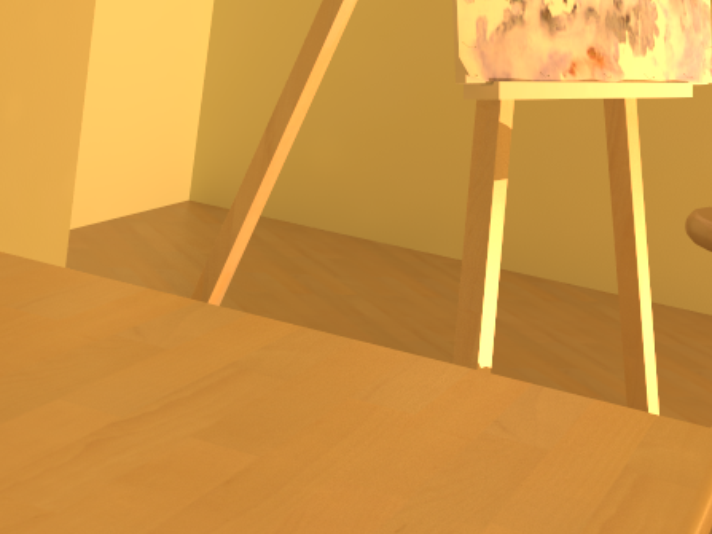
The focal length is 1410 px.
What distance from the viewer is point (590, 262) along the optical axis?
431cm

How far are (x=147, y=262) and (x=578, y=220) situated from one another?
1327mm

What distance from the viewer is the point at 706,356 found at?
3.73 metres

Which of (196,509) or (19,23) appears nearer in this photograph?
(196,509)

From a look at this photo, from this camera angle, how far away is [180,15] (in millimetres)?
4445

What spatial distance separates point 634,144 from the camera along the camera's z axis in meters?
2.92

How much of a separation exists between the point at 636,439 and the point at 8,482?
30 centimetres

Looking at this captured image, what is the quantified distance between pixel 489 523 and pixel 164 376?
190mm

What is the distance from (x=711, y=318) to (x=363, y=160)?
1.18 meters

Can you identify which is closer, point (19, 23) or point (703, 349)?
point (19, 23)

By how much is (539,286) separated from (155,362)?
362 cm

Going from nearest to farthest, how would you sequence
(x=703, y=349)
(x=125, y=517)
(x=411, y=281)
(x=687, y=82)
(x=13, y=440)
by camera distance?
(x=125, y=517) < (x=13, y=440) < (x=687, y=82) < (x=703, y=349) < (x=411, y=281)

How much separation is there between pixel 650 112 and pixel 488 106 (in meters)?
1.81

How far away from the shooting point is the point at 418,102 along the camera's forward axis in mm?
4431

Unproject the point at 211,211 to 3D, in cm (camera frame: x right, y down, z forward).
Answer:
(-48, -18, 466)

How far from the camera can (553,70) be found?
2.49 metres

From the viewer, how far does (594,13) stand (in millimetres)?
2633

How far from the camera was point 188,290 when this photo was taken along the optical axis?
3636 mm

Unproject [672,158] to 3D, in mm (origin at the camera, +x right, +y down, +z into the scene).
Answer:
(937, -321, 4169)

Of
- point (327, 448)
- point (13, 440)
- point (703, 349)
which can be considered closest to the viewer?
point (13, 440)

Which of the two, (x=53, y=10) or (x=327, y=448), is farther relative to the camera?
(x=53, y=10)

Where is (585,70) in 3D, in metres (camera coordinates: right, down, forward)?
(0.42, -0.36, 2.60)

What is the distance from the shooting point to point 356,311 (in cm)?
367
